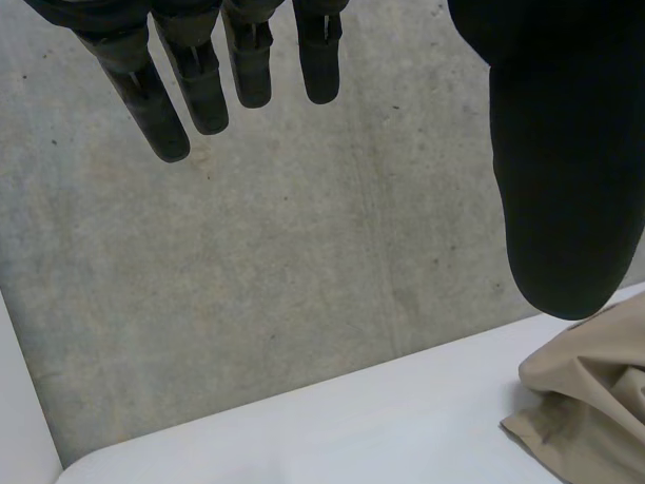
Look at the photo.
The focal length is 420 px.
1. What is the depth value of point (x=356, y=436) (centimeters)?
55.7
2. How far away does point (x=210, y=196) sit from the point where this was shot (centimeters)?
64.9
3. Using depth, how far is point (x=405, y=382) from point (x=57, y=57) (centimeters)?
70.9
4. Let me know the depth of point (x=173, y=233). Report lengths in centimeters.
64.4
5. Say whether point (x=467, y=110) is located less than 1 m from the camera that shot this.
Yes.
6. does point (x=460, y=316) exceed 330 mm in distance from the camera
Yes.
